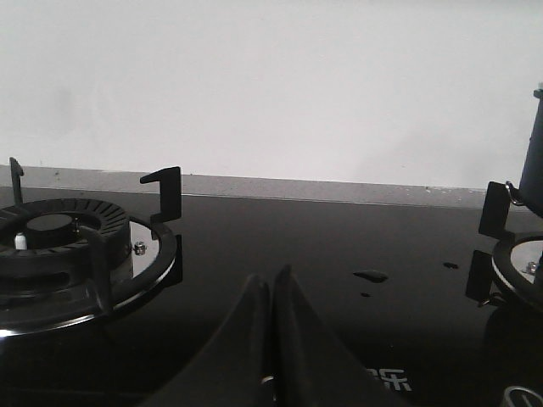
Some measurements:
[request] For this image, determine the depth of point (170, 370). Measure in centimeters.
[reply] Roughly 22.7 cm
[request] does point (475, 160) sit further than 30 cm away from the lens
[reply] Yes
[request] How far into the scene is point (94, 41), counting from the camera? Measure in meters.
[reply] Roughly 0.518 m
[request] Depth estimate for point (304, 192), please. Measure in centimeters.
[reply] Roughly 52.8 cm
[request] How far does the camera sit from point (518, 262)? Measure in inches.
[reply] Roughly 13.6 in
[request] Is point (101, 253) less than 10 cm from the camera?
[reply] No
